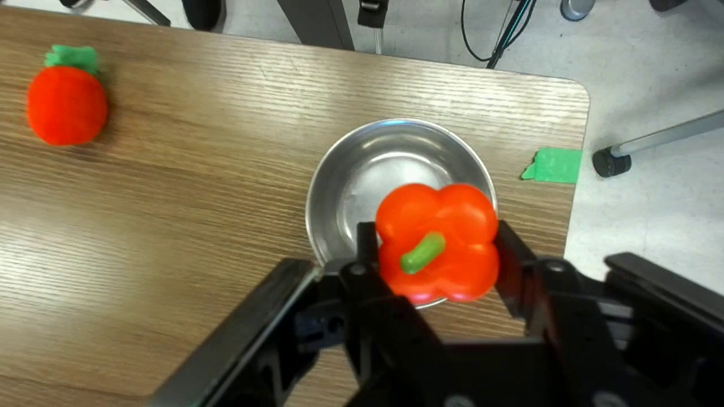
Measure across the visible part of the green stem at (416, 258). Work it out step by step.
Real size ≈ 2.1 cm
Edge pixels: (402, 271), (443, 236)
Apparent size = sqrt((443 - 402)^2 + (271 - 236)^2) = 54 px
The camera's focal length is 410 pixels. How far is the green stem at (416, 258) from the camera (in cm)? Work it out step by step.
Depth = focal length * real size / apparent size = 410 * 2.1 / 54 = 15.9 cm
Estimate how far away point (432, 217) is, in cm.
15.9
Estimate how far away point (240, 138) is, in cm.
31.5
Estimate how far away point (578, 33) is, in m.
1.040
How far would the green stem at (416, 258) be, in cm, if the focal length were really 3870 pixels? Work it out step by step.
Depth = focal length * real size / apparent size = 3870 * 2.1 / 54 = 150.5 cm
